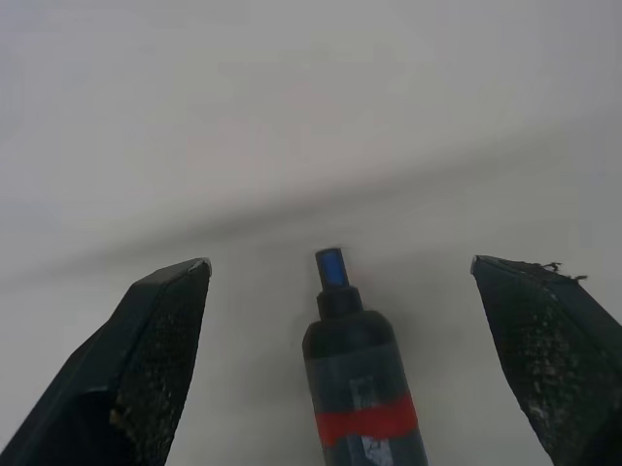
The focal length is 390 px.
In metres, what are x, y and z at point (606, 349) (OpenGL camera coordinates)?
(0.046, -0.018, -0.059)

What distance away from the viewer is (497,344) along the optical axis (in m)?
0.09

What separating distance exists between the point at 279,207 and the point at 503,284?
104 mm

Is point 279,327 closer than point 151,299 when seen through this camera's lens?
No

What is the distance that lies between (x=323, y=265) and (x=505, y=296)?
0.242ft

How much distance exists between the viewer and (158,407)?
0.07 meters

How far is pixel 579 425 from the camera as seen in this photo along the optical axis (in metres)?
0.06

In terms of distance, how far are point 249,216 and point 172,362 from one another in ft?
0.33

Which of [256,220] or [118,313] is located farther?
[256,220]

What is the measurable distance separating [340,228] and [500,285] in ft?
0.28

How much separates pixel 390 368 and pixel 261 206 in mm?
85

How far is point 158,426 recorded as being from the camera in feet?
0.22

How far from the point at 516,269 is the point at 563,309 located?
0.67 inches

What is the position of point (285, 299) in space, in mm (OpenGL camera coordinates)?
(-10, -26, -151)

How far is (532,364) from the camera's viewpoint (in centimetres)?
7.5

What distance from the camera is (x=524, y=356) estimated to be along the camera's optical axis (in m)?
0.08

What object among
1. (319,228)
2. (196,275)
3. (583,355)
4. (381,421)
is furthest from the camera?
(319,228)

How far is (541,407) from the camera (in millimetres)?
72

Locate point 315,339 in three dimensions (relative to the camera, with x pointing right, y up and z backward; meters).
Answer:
(0.002, -0.038, -0.137)

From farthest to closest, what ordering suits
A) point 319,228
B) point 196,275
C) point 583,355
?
point 319,228 → point 196,275 → point 583,355

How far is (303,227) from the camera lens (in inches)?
6.56

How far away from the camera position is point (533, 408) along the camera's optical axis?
7.5cm

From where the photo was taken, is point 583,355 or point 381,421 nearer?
point 583,355
